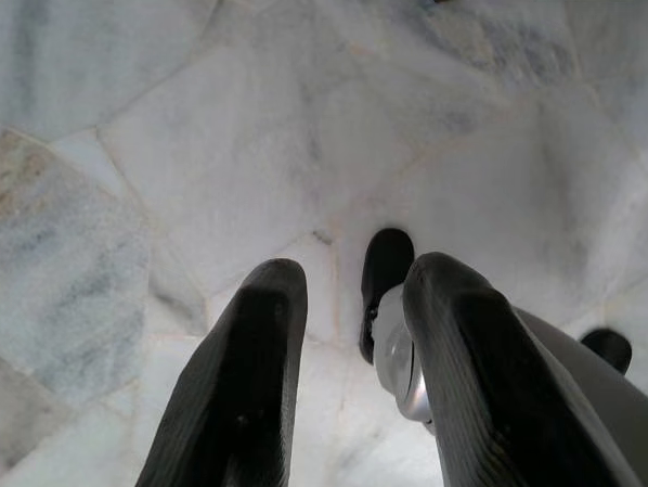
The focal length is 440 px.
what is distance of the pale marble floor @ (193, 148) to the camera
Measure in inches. The camera is 26.7in from the pale marble floor @ (193, 148).
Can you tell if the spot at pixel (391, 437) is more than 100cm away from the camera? No
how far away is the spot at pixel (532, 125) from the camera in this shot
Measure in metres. The spot at pixel (532, 125) sits about 0.641m away.
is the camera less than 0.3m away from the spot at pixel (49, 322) No
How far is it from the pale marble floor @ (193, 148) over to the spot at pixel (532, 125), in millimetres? Best guess: 506mm.
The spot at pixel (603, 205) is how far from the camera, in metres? Maybe 0.639m.
